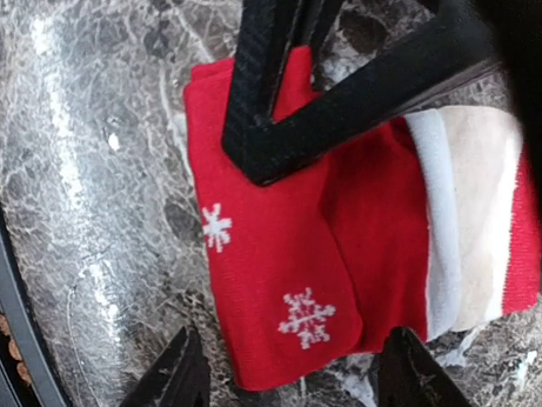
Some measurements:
Q1. Out of the point at [239, 9] and the point at [259, 217], which is closer in?
Options: the point at [239, 9] | the point at [259, 217]
A1. the point at [259, 217]

Q2. What's the distance to the point at [102, 122] from the camera position?
Options: 7.4cm | 11.2cm
A2. 11.2cm

Q3. Quick check: how far is the point at [259, 217] from the point at [528, 214]?
Options: 11.1cm | 7.1cm
A3. 11.1cm

Q4. Give the depth of the point at [445, 282] relative to the camera.
Options: 23.8cm | 12.4cm | 6.5cm | 45.6cm
A4. 12.4cm

Q5. Assess if the point at [528, 214] is at a larger distance from the camera than the point at [339, 257].
Options: Yes | No
A5. Yes

Q6. Please estimate how far the point at [339, 257] lies from the point at [175, 277].
Options: 3.3cm | 4.8cm
A6. 4.8cm

Q7. distance camera the point at [175, 277]
Options: 18.3cm | 11.7cm
A7. 11.7cm

